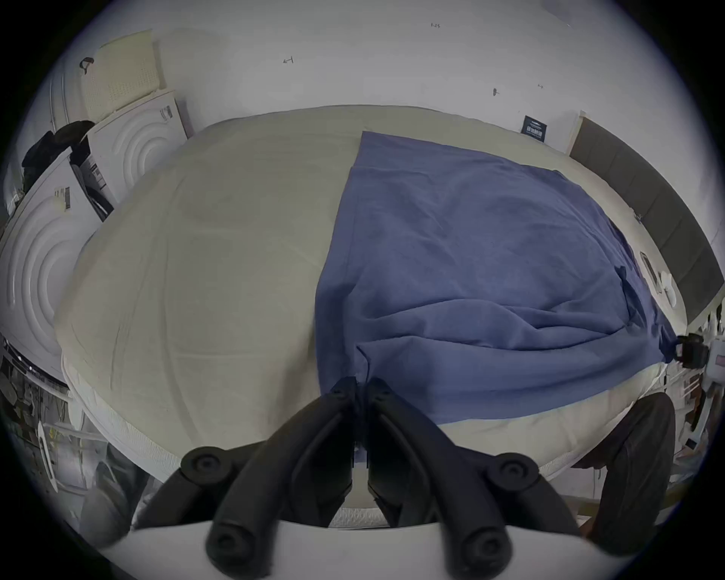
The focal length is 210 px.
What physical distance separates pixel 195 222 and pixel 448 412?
1.136 ft

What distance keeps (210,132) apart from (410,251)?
975 millimetres

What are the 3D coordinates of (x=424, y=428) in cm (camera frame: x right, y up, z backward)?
(2.2, -5.0, -6.5)

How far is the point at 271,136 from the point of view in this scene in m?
0.392

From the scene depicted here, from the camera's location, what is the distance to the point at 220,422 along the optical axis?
108mm

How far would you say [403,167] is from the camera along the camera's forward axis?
0.271 meters

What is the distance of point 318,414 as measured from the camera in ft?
0.245

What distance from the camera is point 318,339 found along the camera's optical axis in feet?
0.472

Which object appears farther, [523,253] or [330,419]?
[523,253]

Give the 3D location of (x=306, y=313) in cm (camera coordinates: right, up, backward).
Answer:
(-4.2, -1.6, -15.3)

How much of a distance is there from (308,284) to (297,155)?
0.910 feet

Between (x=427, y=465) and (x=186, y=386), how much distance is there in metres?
0.171

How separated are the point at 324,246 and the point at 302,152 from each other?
24.7 centimetres

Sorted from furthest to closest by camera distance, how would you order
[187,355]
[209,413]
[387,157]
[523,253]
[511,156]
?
[511,156]
[387,157]
[523,253]
[187,355]
[209,413]

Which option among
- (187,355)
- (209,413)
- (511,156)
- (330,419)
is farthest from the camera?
(511,156)

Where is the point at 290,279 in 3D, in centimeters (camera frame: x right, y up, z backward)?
(-5.9, 1.0, -16.9)

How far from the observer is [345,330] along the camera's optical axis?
0.146 meters

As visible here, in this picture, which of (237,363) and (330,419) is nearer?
(330,419)

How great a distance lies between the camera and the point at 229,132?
1.649 feet

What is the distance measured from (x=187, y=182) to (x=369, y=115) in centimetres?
55.1

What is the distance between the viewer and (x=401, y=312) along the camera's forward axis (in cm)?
14.9

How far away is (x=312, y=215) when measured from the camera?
0.213 m

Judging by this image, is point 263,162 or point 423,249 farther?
point 263,162
